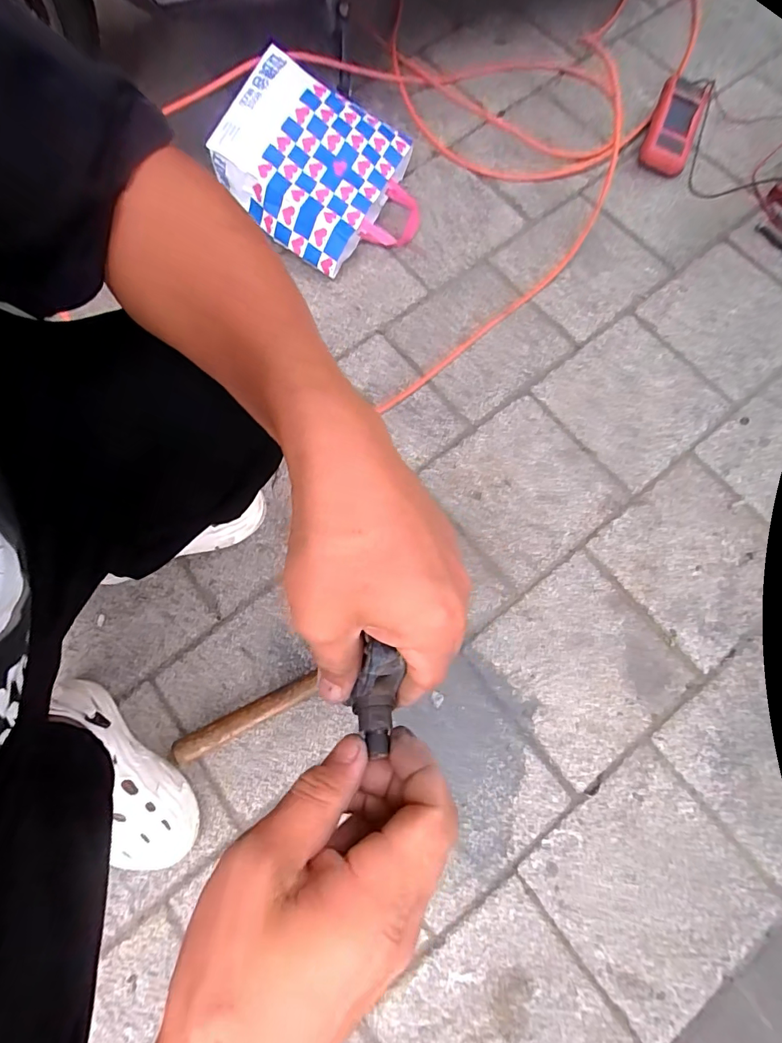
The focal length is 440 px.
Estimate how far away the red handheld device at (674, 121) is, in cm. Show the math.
Opposite edges: (689, 81), (656, 174)
True span ≈ 20.6 cm
Apparent span = √((689 - 656)² + (174 - 81)²) = 99 px
Depth = focal length × true span / apparent span = 440 × 20.6 / 99 = 91.6 cm
